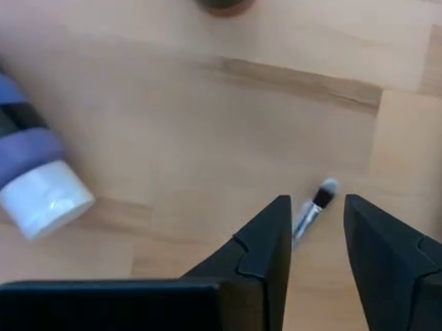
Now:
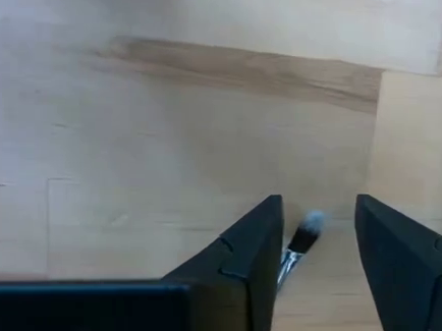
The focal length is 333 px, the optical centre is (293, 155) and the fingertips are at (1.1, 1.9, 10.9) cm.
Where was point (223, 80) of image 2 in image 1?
[277, 87]
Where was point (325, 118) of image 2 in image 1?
[342, 117]
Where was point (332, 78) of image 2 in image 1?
[347, 91]
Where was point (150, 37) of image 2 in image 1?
[236, 58]
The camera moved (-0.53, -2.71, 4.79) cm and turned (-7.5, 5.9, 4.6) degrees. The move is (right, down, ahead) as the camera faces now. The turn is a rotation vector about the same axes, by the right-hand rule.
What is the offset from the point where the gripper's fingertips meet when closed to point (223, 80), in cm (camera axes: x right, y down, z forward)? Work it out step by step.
Same point in image 1: (277, 87)
Lens distortion: small
Corrected for the turn = (277, 87) rotated by (7.5, -5.9, -4.6) degrees = (234, 42)
Parallax in y = 42 - 80 = -38 px
Pixels from centre = 42 - 155 = -113 px
Depth = (focal length × move down - pixels from centre × move ahead) / parallax = (333 × (-2.71) - (-113) × 4.79) / (-38) = (-902.43 - (-541.27)) / (-38) = -361.16 / (-38) = 9.5 cm
Right of the camera = (x - centre x) × depth / focal length = (223 - 293) × 9.5 / 333 = -2.0 cm
Down from the camera = (y - centre y) × depth / focal length = (80 - 155) × 9.5 / 333 = -2.1 cm
Offset = (right, down, depth) - fingertips = (-2.0, -2.1, 9.5) - (1.1, 1.9, 10.9) = (-3.1, -4.0, -1.4) cm
Is that point where the fingertips would close? no
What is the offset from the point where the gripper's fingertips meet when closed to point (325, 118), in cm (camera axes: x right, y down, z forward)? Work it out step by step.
Same point in image 1: (342, 117)
Lens distortion: small
Corrected for the turn = (342, 117) rotated by (7.5, -5.9, -4.6) degrees = (303, 70)
Parallax in y = 70 - 118 = -48 px
Pixels from centre = 70 - 155 = -85 px
Depth = (focal length × move down - pixels from centre × move ahead) / parallax = (333 × (-2.71) - (-85) × 4.79) / (-48) = (-902.43 - (-407.15)) / (-48) = -495.28 / (-48) = 10.3 cm
Right of the camera = (x - centre x) × depth / focal length = (325 - 293) × 10.3 / 333 = 1.0 cm
Down from the camera = (y - centre y) × depth / focal length = (118 - 155) × 10.3 / 333 = -1.1 cm
Offset = (right, down, depth) - fingertips = (1.0, -1.1, 10.3) - (1.1, 1.9, 10.9) = (-0.1, -3.0, -0.6) cm
Is that point where the fingertips would close? no
